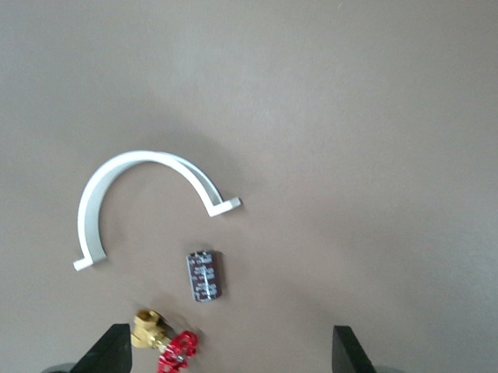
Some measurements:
Along the gripper's pointing direction, how far is the fingertip plane from the dark capacitor? In millimetres, please. Number only.
172
Along the gripper's forward direction, how far do the fingertips have left to the white curved clip? In millimetres, please. Number only.
185
Which horizontal and vertical shift centers the end effector on the white curved clip? In millimetres, please.
left 93, up 103
